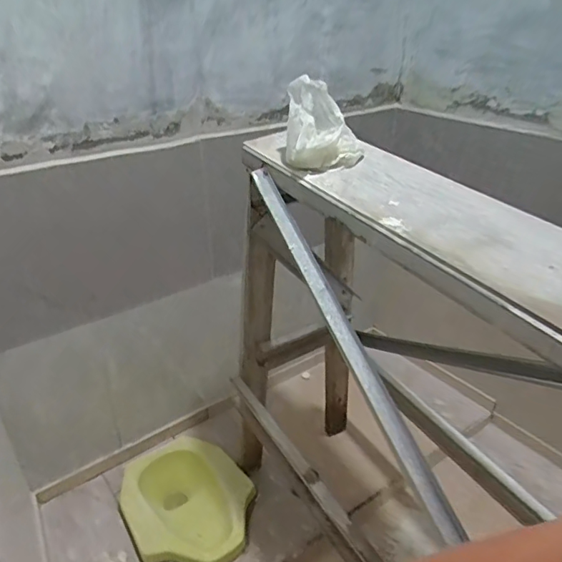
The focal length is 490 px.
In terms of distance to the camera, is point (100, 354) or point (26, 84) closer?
point (26, 84)

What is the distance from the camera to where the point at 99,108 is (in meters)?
1.25

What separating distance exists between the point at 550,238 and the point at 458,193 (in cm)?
16.4

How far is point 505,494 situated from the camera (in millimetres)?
1128

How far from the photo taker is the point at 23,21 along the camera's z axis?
42.56 inches

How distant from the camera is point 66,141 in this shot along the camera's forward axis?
122.0 centimetres

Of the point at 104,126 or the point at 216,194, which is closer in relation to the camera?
the point at 104,126

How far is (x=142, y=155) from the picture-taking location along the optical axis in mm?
1388

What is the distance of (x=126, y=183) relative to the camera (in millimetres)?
1409

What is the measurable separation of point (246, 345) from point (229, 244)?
19.56 inches

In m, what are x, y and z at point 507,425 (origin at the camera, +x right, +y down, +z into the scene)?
(0.818, 0.523, 1.782)

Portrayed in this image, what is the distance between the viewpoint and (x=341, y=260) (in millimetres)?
1288

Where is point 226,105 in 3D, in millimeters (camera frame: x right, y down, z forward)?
(-164, -526, 1479)

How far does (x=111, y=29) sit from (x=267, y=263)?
68.6cm

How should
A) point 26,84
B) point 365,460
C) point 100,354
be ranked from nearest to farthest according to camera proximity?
point 26,84, point 100,354, point 365,460

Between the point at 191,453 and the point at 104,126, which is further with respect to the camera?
the point at 191,453

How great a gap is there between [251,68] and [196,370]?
100.2cm

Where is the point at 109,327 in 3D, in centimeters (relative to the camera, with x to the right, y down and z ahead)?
(-51.7, 13.9, 148.4)

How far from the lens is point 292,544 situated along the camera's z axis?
1.41m

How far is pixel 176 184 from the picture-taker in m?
1.50

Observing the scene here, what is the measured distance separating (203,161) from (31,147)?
1.556ft

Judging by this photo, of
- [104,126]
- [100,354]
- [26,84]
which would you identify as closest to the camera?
[26,84]

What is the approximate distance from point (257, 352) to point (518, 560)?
40.78 inches
